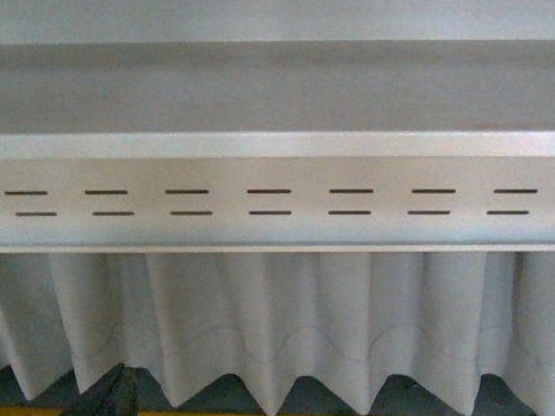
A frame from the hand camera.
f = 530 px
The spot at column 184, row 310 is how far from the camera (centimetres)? 77.1
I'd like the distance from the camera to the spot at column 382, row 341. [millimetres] 806
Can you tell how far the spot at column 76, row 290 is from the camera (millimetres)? 742
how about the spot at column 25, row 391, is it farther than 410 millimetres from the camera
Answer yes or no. Yes
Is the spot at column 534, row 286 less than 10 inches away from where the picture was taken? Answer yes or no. No
